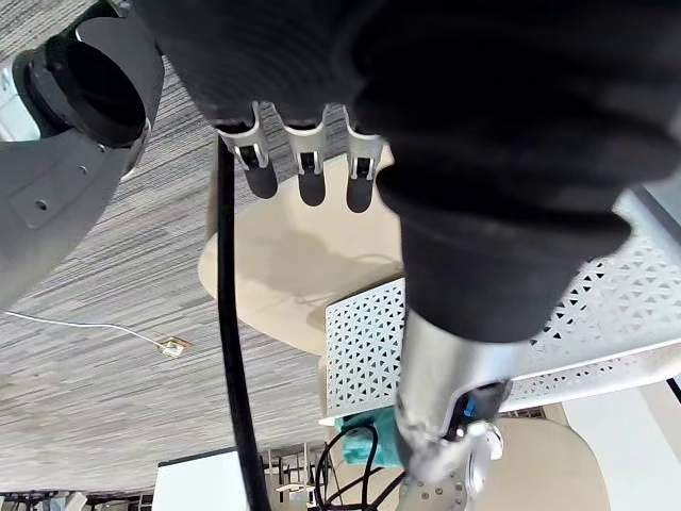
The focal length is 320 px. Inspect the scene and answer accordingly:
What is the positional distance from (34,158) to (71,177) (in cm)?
2.2

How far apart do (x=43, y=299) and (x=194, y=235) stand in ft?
1.740

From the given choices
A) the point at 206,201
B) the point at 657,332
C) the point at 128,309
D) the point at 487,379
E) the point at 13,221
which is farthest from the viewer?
the point at 128,309

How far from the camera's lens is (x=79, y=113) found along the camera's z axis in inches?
8.60

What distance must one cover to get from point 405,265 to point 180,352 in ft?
4.466

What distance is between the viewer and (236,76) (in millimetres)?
63

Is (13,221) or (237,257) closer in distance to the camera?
(13,221)

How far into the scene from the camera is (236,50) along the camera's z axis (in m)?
0.056

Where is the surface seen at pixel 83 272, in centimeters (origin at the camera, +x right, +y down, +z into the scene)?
(-72.3, 1.9, 87.4)

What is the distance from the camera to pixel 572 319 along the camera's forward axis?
0.853ft

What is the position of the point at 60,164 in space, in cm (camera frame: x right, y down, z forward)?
(-18.0, -6.2, 20.0)

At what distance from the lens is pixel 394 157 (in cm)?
6.5

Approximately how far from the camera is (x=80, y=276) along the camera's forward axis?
0.886 m

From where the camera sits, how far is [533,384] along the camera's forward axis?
0.418 meters

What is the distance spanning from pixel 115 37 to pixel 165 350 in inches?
46.48

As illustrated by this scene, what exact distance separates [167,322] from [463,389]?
119.1cm

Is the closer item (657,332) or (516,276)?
(516,276)

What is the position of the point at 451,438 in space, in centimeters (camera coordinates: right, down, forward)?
(3.5, 5.9, 11.0)

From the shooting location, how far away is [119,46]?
0.888 feet

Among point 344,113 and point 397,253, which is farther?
point 344,113

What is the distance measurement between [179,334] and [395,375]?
107.6 cm

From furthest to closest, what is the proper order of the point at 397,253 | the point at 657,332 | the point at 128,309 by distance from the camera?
the point at 128,309 → the point at 397,253 → the point at 657,332

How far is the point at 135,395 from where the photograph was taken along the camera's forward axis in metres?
1.530
